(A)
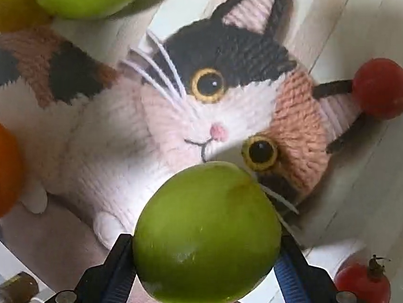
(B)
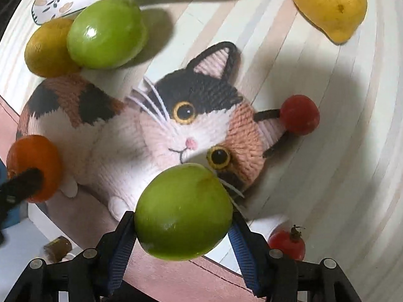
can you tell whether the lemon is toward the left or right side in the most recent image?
left
